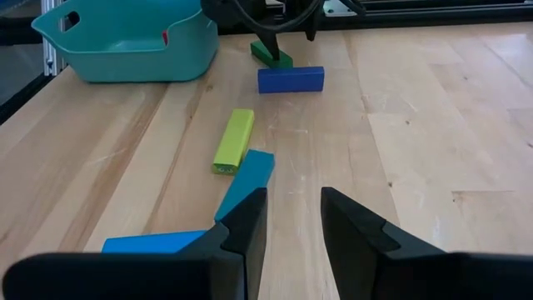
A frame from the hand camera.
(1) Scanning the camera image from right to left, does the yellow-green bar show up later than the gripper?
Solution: Yes
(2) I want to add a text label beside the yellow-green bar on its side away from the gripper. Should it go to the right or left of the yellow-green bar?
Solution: Left
